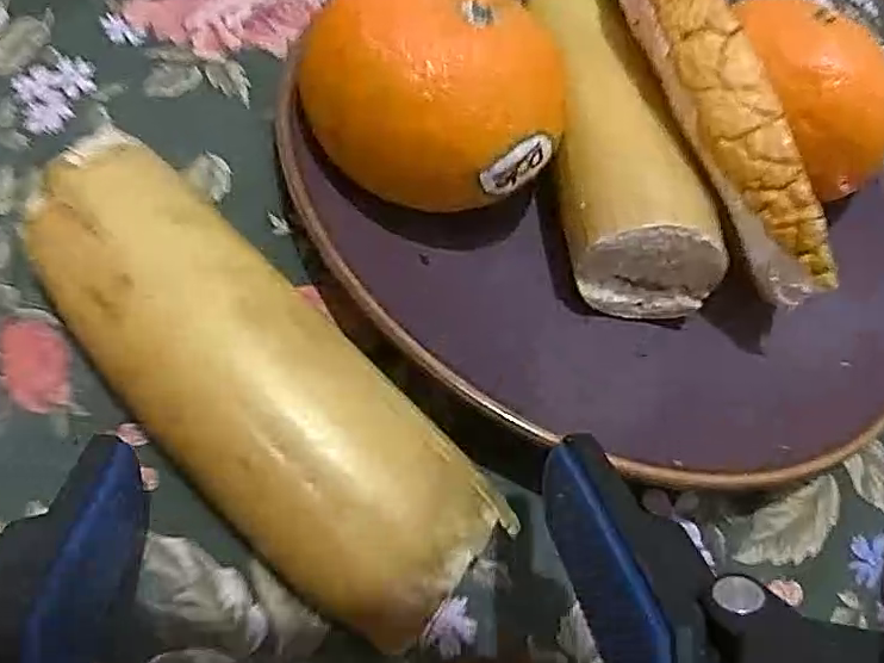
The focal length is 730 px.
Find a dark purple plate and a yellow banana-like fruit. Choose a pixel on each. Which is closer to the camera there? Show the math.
Dark purple plate: pixel (745, 392), depth ≈ 15.2 cm
Yellow banana-like fruit: pixel (341, 483), depth ≈ 10.9 cm
Compare the depths: 10.9 < 15.2
Answer: yellow banana-like fruit
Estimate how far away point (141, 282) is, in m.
0.12
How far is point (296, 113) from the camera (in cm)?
17.3
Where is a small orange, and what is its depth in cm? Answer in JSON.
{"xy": [427, 74], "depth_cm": 14.5}
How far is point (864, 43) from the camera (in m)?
0.17
